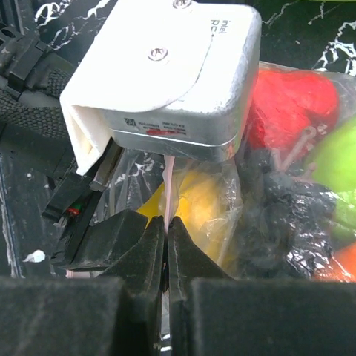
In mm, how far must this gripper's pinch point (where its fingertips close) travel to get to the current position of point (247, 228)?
53

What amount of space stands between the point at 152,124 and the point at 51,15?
1.193 ft

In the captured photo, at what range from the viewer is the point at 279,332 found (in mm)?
30

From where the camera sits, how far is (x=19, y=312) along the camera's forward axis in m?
0.031

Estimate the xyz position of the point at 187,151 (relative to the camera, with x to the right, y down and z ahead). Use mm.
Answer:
(3, -9, 106)

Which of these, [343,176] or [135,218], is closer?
[135,218]

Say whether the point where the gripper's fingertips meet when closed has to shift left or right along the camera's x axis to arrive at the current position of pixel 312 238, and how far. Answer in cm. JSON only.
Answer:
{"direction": "right", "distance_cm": 7.3}

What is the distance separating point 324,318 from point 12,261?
38.0 centimetres

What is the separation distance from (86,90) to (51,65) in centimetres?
7.1

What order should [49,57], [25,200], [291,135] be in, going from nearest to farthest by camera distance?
[49,57] → [291,135] → [25,200]

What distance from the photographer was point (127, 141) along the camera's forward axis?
4.24 inches

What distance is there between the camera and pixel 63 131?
14.2cm

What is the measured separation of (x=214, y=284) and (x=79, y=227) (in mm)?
139

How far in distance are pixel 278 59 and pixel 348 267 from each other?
0.603 feet

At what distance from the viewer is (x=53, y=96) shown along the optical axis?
0.142 m

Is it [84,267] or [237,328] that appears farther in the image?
[84,267]

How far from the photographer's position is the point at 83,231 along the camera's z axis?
16.1 centimetres

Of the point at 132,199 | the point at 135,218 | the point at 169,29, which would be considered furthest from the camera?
the point at 132,199

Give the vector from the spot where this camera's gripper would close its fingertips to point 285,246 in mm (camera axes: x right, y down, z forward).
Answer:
(61, 15, 18)

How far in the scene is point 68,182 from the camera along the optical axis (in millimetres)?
142

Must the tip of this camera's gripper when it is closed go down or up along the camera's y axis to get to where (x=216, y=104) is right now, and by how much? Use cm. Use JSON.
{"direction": "up", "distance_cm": 3.9}

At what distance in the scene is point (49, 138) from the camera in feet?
0.469

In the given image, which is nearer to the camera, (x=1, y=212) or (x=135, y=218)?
(x=135, y=218)

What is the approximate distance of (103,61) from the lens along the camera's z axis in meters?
0.090

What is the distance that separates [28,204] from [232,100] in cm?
33.0

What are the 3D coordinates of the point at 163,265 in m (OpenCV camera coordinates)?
(-0.004, 0.026, 0.093)

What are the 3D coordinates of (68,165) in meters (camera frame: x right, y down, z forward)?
(-0.052, -0.006, 0.149)
